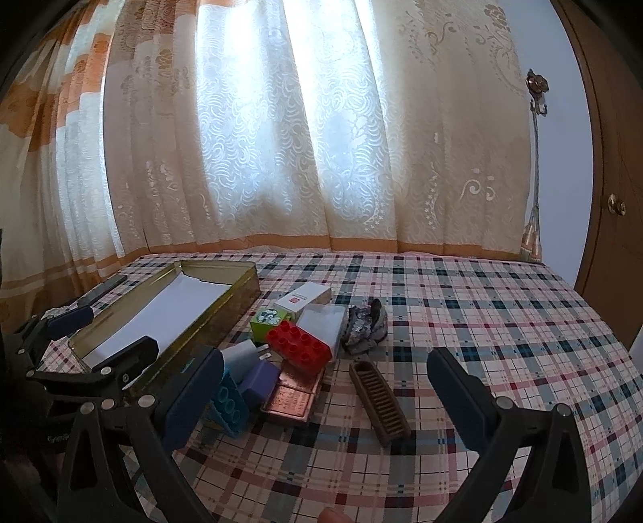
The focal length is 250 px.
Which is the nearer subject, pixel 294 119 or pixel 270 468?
pixel 270 468

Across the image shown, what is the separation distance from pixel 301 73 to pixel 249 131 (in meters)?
0.186

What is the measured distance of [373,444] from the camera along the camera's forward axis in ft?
0.537

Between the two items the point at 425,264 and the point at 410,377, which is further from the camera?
the point at 425,264

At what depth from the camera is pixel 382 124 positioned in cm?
39.4

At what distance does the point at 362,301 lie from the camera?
0.361m

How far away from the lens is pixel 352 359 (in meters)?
0.257

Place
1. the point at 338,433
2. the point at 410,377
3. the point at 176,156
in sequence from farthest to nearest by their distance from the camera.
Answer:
the point at 176,156 → the point at 410,377 → the point at 338,433

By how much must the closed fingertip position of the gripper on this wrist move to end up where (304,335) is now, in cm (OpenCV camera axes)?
(-2.0, 1.9, 10.2)

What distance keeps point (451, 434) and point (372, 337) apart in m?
0.135

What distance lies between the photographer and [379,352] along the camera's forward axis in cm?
26.3

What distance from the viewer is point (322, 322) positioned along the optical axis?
283 millimetres

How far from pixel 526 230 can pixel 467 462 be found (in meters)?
0.544

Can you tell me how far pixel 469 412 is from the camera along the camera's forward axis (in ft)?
0.203

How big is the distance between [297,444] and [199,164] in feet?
1.896

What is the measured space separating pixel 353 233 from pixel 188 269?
35.4 cm

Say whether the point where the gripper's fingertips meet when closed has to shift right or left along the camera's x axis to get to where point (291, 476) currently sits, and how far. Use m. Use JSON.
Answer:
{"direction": "left", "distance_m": 0.026}

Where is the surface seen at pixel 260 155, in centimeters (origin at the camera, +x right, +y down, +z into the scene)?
(-14.6, -27.6, 50.2)

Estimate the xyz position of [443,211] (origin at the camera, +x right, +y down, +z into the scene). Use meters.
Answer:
(0.245, -0.134, 0.452)

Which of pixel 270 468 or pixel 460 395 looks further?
pixel 270 468

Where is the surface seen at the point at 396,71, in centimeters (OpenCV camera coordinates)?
(13.9, -39.9, 34.1)

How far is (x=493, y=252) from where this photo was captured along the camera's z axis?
465mm

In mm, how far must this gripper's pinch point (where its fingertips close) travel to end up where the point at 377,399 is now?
103

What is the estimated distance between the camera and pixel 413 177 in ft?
1.437

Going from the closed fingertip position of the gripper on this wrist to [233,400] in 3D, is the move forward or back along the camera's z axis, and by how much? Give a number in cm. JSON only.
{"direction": "forward", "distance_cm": 4.2}

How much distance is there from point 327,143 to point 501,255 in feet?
1.495

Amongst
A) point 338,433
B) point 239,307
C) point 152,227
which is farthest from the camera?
point 152,227
